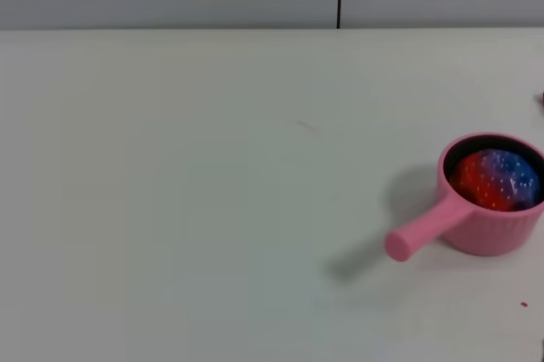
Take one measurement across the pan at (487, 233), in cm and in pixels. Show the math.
Actual span ≈ 8.1 cm
Edge pixels: (437, 184), (523, 242)
Apparent span = sqrt((523 - 437)^2 + (242 - 184)^2) = 104 px
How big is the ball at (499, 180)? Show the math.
Actual span ≈ 6.5 cm
Edge pixels: (450, 180), (539, 180)
Apparent span = 539 - 450 = 89 px
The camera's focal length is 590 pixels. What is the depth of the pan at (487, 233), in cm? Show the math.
Distance from the camera = focal length * actual span / apparent span = 590 * 8.1 / 104 = 46.0 cm
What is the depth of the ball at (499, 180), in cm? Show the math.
Distance from the camera = focal length * actual span / apparent span = 590 * 6.5 / 89 = 43.1 cm
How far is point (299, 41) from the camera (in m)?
0.65
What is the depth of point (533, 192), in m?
0.44
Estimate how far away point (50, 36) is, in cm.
64.3
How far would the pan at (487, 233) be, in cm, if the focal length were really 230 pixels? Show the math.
Distance from the camera = focal length * actual span / apparent span = 230 * 8.1 / 104 = 17.9 cm
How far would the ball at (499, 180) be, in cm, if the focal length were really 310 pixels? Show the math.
Distance from the camera = focal length * actual span / apparent span = 310 * 6.5 / 89 = 22.6 cm
